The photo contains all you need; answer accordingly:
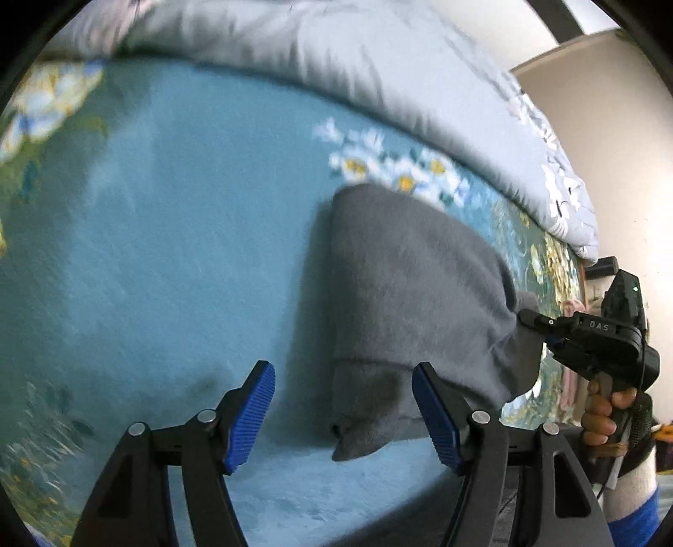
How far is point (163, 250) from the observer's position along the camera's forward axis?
0.148 m

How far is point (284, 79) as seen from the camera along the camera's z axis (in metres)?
0.194

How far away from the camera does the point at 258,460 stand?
15.4 cm

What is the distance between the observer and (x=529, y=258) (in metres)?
0.398

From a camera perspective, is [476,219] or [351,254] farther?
[476,219]

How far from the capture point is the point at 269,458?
0.518ft

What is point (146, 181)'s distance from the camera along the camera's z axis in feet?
0.479

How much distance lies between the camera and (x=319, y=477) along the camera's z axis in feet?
0.564

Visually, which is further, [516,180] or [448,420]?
[516,180]

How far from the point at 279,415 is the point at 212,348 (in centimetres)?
6.7

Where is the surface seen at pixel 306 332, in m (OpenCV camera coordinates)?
(-0.025, 0.028, 0.186)

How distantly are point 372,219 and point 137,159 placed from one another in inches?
7.99

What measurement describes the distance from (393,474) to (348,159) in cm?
31.2

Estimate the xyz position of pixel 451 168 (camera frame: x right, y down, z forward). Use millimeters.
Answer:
(154, -176, 307)

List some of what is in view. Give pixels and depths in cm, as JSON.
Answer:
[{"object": "blue floral blanket", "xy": [168, 232], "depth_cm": 15.1}]

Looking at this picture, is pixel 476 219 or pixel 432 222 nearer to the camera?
pixel 432 222

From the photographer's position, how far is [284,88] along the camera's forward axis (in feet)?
0.681

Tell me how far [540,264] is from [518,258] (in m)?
0.129
